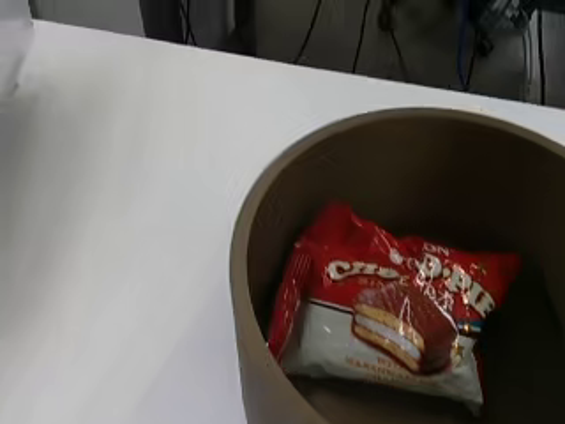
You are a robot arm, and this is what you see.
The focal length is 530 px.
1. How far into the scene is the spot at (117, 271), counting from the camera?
43.2 centimetres
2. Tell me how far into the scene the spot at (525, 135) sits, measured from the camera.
24.4 centimetres
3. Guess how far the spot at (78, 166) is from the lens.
49.8 centimetres
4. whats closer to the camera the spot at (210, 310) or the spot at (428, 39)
The spot at (210, 310)
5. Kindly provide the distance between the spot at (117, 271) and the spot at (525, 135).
31.8 centimetres
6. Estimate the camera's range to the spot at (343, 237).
29.0 centimetres
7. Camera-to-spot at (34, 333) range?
39.8 centimetres
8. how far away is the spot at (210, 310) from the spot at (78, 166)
19.7 centimetres
